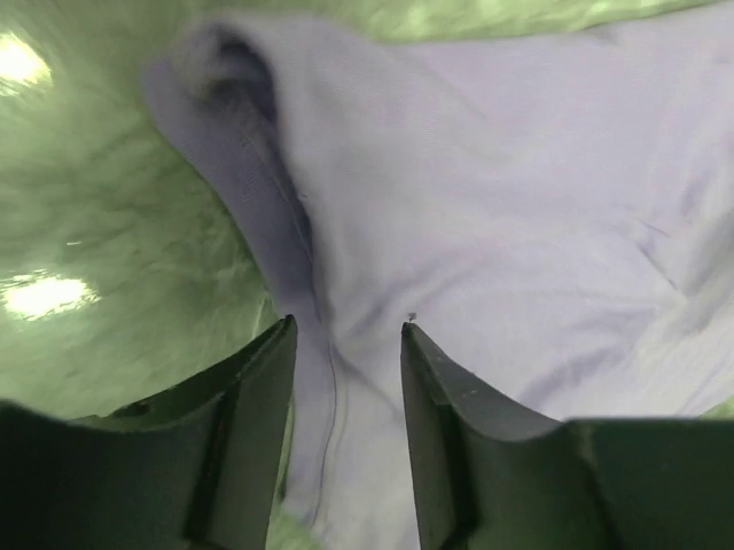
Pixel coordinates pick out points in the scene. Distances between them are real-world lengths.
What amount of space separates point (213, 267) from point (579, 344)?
212 mm

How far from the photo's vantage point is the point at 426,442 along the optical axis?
91 mm

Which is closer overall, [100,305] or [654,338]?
[100,305]

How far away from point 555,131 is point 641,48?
60 mm

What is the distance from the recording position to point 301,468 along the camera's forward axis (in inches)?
8.43

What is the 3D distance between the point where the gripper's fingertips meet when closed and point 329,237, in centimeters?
3.6

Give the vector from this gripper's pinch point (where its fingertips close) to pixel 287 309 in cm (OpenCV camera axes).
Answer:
(-2.5, -0.5, 2.7)

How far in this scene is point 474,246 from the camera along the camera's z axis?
0.201 meters

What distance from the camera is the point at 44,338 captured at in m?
0.140

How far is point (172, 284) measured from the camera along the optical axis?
152 mm

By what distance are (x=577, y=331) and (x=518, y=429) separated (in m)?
0.213

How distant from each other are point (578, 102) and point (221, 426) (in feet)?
0.661

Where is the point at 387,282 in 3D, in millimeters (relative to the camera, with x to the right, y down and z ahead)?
(9, 2, 186)

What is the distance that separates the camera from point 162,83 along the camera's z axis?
128 millimetres

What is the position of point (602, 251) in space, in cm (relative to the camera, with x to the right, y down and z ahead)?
(12.8, -1.4, 24.1)

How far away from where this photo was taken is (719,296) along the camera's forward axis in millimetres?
343

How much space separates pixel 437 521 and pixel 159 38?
137mm

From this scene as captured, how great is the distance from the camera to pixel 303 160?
146mm

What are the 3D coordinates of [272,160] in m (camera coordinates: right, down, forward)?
(-0.031, -0.039, 0.149)

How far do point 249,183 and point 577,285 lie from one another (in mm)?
181

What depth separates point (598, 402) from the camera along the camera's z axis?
30.0cm

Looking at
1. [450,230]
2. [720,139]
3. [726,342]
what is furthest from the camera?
[726,342]

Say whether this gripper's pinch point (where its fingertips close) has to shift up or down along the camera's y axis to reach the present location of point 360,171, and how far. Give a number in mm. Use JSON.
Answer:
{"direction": "up", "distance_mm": 56}

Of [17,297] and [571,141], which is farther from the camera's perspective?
[571,141]

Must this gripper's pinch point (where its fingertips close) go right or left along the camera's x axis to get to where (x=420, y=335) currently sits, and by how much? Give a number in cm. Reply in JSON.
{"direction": "right", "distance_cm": 2.2}

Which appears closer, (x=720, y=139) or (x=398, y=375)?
(x=398, y=375)

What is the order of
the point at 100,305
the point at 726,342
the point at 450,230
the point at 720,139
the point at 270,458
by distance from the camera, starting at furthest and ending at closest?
the point at 726,342 → the point at 720,139 → the point at 450,230 → the point at 100,305 → the point at 270,458
